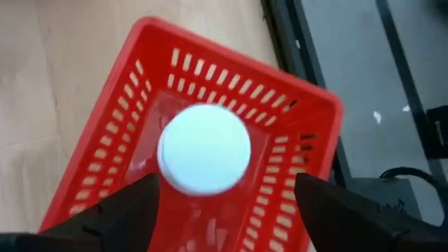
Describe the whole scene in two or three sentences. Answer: A plastic basket with slotted sides sits on a pale wood-look surface, with a smooth, round white object inside it. Two dark gripper fingers reach in from the bottom of the view. On the right there is a grey surface with dark edges and a black cable.
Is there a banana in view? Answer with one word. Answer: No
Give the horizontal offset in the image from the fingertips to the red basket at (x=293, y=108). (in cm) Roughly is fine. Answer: right by 4
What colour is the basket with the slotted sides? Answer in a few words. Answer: Bright red
